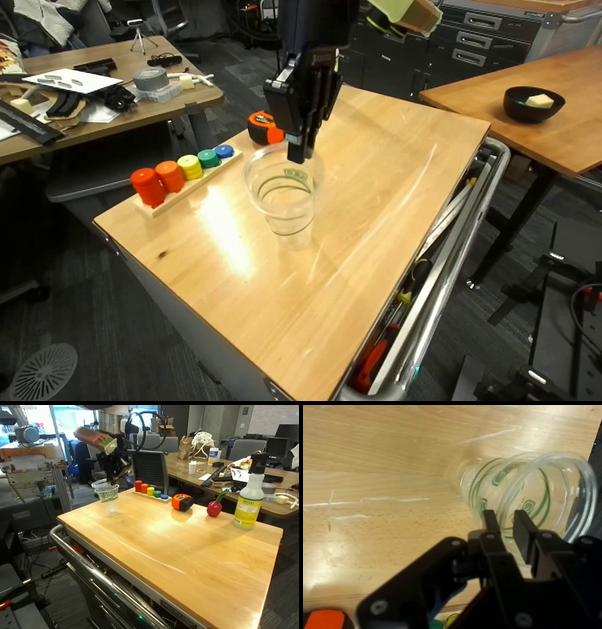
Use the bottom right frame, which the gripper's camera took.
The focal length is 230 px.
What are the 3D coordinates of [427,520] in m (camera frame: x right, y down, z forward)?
(-0.033, 0.005, 0.306)

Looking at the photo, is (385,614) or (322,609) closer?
(385,614)

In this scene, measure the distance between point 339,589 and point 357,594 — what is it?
24 mm

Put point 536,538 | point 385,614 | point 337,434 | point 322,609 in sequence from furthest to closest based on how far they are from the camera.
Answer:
1. point 322,609
2. point 337,434
3. point 536,538
4. point 385,614

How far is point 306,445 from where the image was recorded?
0.829ft

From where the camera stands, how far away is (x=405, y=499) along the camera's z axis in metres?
0.291

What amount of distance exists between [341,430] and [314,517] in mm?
105

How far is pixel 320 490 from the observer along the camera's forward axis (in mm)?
271

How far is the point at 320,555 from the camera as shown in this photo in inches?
11.81

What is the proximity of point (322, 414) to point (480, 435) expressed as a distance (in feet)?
0.555

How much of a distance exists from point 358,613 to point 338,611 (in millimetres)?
294

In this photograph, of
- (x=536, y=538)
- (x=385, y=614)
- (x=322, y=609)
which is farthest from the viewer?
(x=322, y=609)

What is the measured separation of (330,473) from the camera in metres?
0.266

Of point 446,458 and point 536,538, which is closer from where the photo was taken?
point 536,538

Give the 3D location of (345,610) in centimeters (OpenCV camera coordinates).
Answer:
(-15.2, 13.4, 34.0)

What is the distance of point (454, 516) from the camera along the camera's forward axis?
310 mm

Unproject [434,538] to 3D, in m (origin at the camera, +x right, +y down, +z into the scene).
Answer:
(-0.024, 0.030, 0.318)

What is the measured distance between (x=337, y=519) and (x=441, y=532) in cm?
12.7

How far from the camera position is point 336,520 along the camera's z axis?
28.7 centimetres

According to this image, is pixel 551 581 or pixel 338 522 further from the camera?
pixel 338 522

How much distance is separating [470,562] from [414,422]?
0.200 metres

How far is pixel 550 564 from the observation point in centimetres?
9.6

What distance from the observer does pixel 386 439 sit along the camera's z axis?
262mm
